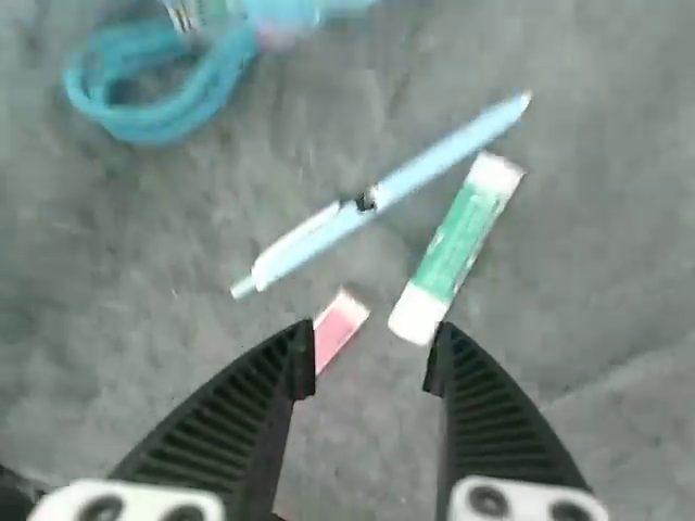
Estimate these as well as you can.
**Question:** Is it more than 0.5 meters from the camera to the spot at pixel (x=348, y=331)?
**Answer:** No.

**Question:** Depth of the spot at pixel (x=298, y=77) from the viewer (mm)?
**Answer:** 202 millimeters from the camera.

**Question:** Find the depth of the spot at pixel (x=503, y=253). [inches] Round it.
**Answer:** The depth is 9 inches.

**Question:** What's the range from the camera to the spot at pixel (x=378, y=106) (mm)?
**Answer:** Depth: 205 millimeters.

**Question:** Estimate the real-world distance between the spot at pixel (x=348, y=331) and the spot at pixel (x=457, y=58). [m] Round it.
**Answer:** I get 0.12 meters.

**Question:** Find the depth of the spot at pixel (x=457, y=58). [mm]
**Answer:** It's 202 millimeters away.

